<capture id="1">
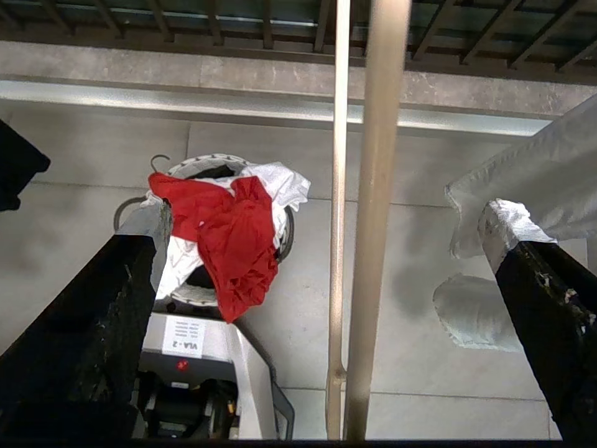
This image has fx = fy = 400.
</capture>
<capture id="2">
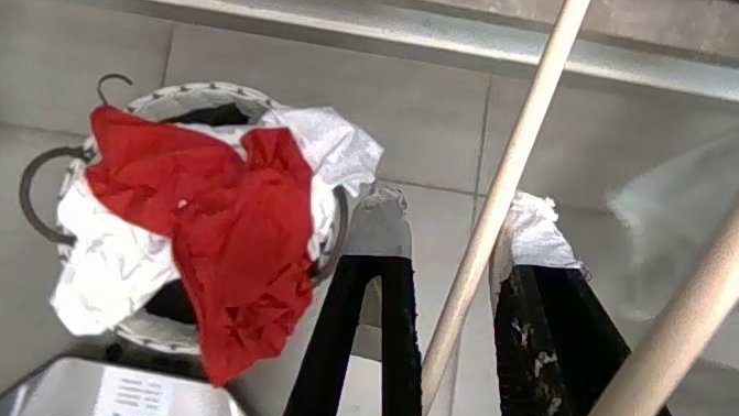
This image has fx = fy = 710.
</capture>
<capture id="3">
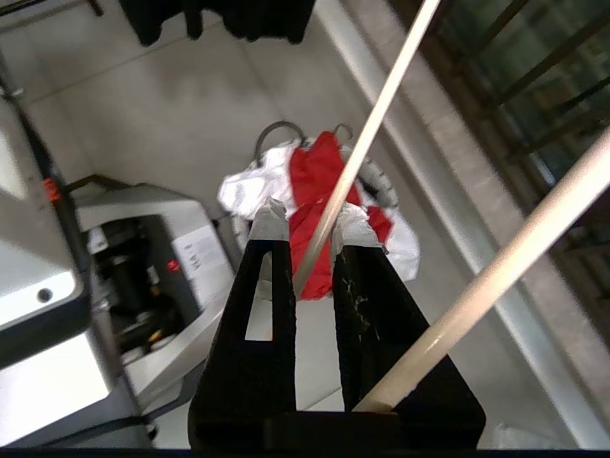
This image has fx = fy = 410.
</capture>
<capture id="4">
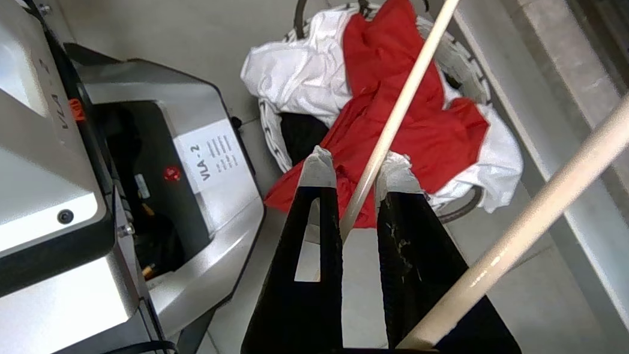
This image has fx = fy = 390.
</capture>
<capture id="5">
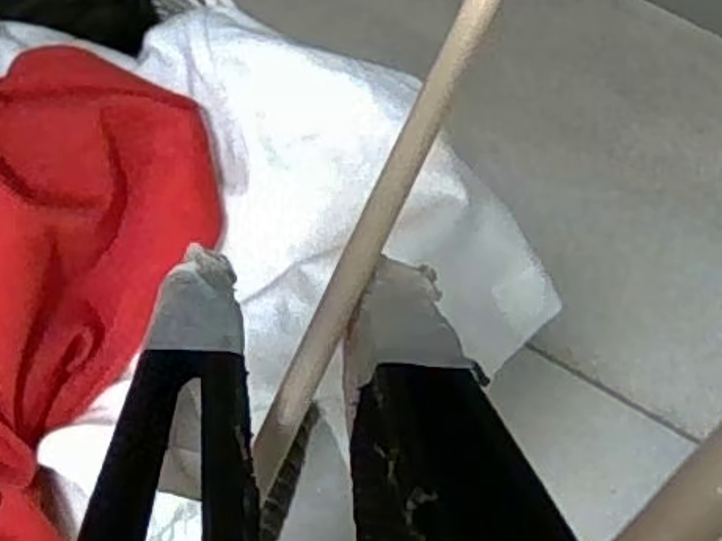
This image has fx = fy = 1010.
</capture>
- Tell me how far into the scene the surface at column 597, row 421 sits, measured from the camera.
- 67.7 cm
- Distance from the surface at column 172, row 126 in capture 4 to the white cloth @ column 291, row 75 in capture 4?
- 23.2 cm
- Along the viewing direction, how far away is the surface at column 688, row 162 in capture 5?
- 68.6 cm
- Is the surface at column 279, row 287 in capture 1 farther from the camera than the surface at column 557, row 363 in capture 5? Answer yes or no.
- Yes
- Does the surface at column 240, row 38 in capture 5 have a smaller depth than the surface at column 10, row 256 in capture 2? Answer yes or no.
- Yes
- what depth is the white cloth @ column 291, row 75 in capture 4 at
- 59.2 cm
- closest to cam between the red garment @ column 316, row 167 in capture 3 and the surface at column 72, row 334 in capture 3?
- The surface at column 72, row 334 in capture 3
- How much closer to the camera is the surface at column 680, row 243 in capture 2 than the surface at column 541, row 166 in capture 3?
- 20.0 cm
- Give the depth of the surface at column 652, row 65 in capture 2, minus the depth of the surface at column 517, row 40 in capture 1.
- 25.8 cm
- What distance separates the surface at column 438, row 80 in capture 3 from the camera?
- 107.5 cm
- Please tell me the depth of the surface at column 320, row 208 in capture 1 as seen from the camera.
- 128.0 cm
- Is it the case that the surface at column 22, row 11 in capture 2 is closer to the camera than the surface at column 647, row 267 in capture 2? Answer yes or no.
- No
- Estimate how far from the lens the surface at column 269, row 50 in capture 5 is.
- 33.1 cm
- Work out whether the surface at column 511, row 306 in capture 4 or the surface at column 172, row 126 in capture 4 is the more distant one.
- The surface at column 511, row 306 in capture 4
